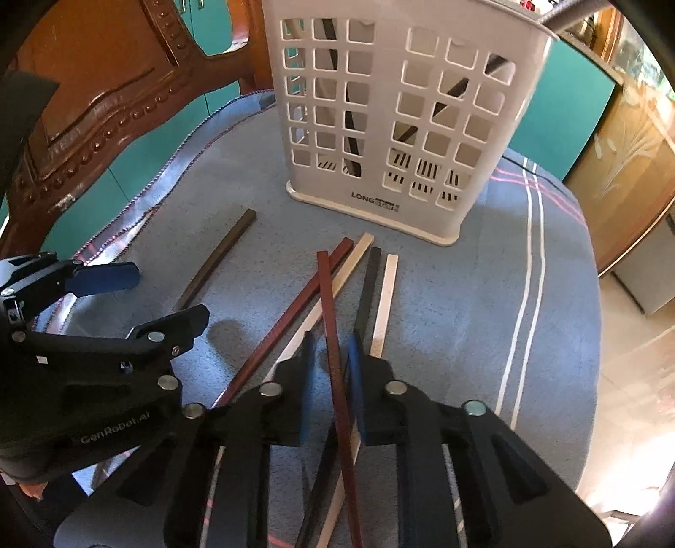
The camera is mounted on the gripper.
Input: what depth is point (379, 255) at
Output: About 16.3 centimeters
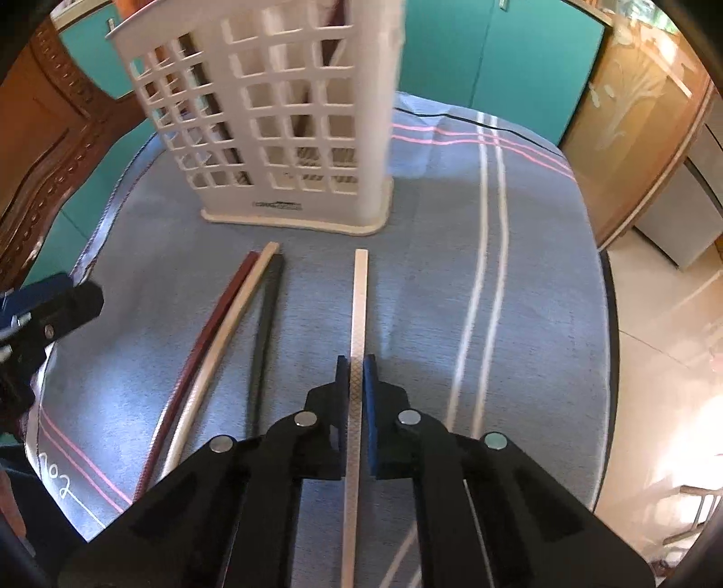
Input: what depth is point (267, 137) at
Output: About 12.4 centimeters
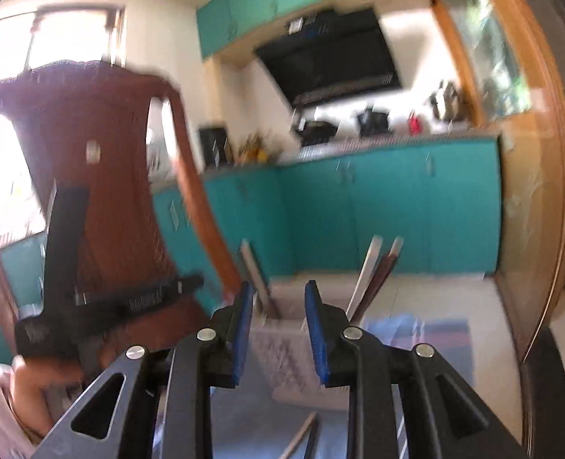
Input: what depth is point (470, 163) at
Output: About 87.2 centimeters
